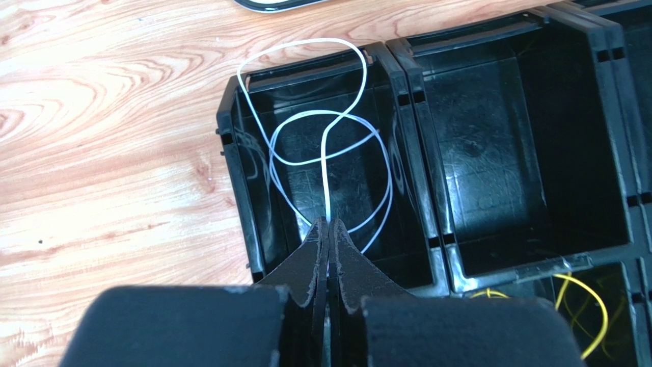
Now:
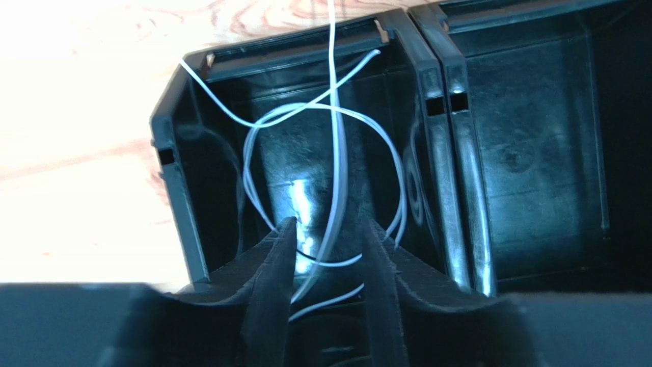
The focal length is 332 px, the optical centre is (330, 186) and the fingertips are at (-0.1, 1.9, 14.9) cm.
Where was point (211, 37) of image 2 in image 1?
[245, 66]
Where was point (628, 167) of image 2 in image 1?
[550, 148]
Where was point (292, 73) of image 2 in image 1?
[306, 88]
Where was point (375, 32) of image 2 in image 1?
[364, 57]
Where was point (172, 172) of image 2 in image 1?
[231, 151]
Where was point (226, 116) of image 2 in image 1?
[256, 122]
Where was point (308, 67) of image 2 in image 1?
[318, 82]
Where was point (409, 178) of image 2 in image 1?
[393, 159]
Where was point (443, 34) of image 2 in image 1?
[408, 56]
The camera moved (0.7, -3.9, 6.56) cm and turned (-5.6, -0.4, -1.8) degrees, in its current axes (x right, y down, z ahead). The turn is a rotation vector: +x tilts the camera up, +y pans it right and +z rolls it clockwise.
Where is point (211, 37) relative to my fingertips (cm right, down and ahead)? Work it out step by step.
In image 1: (245, 66)
Lens distortion: small
Without the rotation = (245, 66) rotated by (5.6, 0.4, 1.8) degrees = (248, 25)
Parallax in x = 248 - 211 = 37 px
Pixels from centre = 248 - 330 = -82 px
Depth = (focal length * move right - pixels from centre * move ahead) / parallax = (332 * 0.7 - (-82) * 6.56) / 37 = (232.4 - (-537.92)) / 37 = 770.32 / 37 = 20.8 cm
Right of the camera = (x - centre x) * depth / focal length = (211 - 330) * 20.8 / 332 = -7.5 cm
Down from the camera = (y - centre y) * depth / focal length = (37 - 186) * 20.8 / 332 = -9.3 cm
From the fingertips = (right, down, depth) - fingertips = (-7.5, -9.3, 20.8) - (-0.1, 1.9, 14.9) = (-7.4, -11.2, 5.9) cm
Is that point where the fingertips would close? no
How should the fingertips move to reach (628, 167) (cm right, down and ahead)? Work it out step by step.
In image 1: (550, 148)
Lens distortion: small
Without the rotation = (550, 148) rotated by (5.6, 0.4, 1.8) degrees = (558, 122)
Parallax in x = 558 - 628 = -70 px
Pixels from centre = 558 - 330 = 228 px
Depth = (focal length * move right - pixels from centre * move ahead) / parallax = (332 * 0.7 - 228 * 6.56) / (-70) = (232.4 - 1495.68) / (-70) = -1263.28 / (-70) = 18.0 cm
Right of the camera ~ 16.4 cm
Down from the camera ~ -1.0 cm
From the fingertips = (right, down, depth) - fingertips = (16.4, -1.0, 18.0) - (-0.1, 1.9, 14.9) = (16.5, -2.9, 3.1) cm
Is that point where the fingertips would close? no
